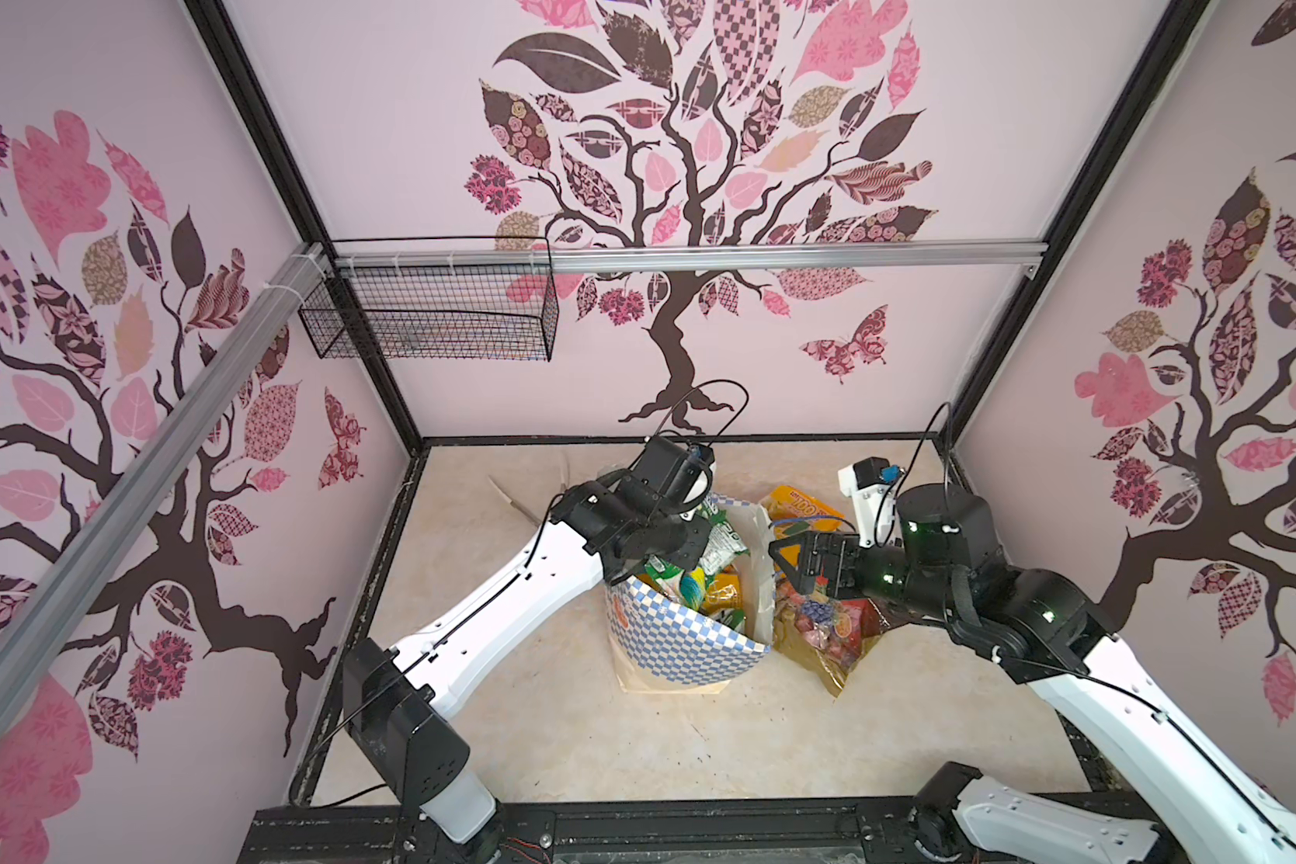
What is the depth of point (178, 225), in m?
0.663
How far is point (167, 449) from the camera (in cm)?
61.7
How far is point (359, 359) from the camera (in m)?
1.067
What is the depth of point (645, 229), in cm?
92.6
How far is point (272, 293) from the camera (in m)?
0.806
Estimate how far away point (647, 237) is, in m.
0.938
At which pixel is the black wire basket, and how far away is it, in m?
(416, 314), 1.241 m
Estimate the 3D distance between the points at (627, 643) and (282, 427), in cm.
61.3
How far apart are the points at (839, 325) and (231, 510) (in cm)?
103.0
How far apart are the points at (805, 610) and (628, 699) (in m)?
0.315
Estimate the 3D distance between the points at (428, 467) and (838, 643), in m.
0.890
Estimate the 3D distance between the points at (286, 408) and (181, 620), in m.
0.339
